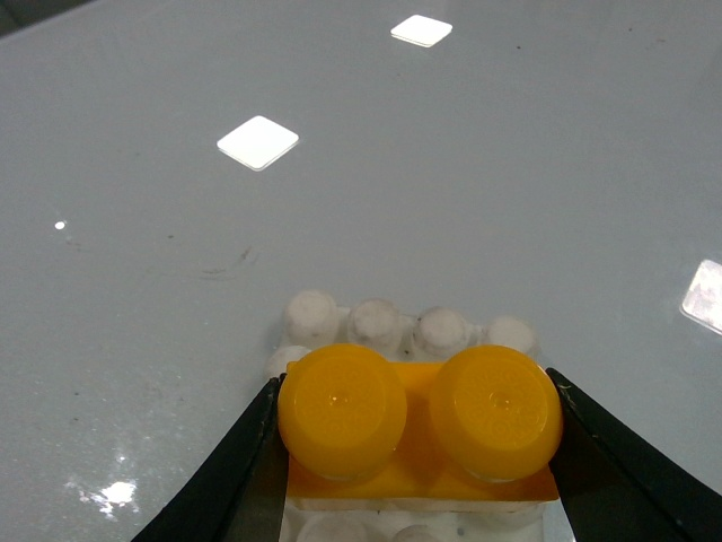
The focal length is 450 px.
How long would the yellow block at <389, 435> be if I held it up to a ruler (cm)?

5.2

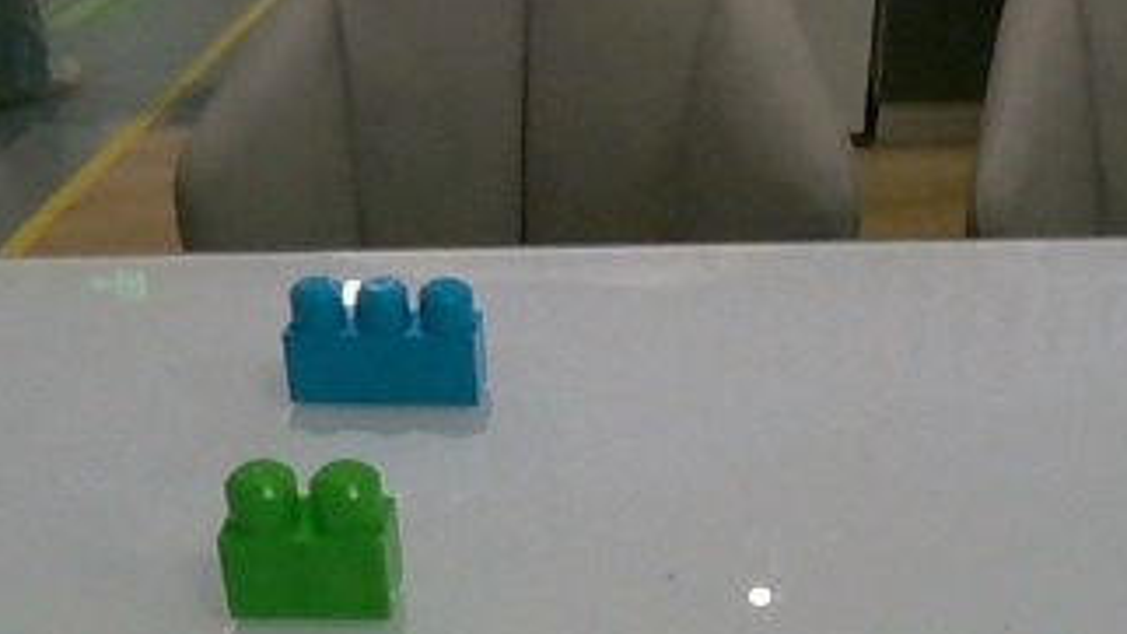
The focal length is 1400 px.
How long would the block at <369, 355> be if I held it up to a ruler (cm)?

9.7

